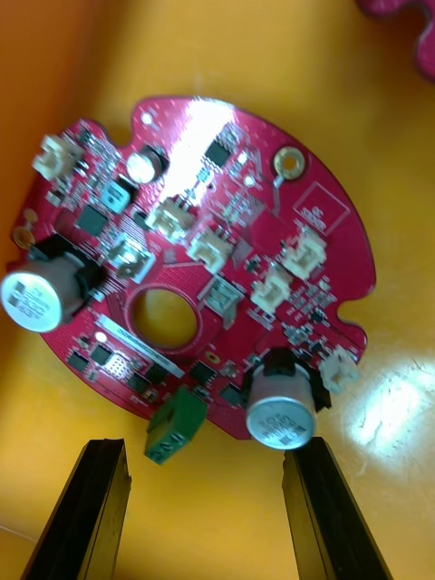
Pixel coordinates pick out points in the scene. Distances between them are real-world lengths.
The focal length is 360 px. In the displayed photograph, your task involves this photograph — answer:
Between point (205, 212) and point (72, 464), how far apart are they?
102 millimetres

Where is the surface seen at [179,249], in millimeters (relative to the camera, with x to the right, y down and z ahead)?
(-7, -8, 85)

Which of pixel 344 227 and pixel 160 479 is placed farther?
pixel 160 479

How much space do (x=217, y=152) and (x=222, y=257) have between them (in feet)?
0.073

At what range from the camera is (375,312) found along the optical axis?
0.319ft

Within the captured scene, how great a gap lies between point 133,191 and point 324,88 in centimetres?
5.0

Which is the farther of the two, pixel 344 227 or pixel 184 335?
pixel 184 335

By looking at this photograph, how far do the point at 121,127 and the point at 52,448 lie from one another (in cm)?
10.7

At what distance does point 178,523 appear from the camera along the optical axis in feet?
0.420

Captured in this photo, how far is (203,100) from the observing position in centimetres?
7.2

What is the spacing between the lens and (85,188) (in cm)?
8.4

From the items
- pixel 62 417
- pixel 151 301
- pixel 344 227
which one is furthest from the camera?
pixel 62 417

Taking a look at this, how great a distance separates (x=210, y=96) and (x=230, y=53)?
0.034ft

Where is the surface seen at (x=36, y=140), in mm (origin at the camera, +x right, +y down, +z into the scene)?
(-41, -33, 84)

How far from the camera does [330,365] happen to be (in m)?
0.087

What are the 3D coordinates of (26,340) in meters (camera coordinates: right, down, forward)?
(-0.057, 0.018, 0.110)

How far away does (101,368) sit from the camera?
107mm

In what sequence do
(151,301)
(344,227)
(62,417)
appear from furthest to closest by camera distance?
(62,417) > (151,301) > (344,227)

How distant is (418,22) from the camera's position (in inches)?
3.02

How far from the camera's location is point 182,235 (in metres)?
0.083

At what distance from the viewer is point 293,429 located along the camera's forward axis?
80 mm

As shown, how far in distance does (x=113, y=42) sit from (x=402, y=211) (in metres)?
0.082
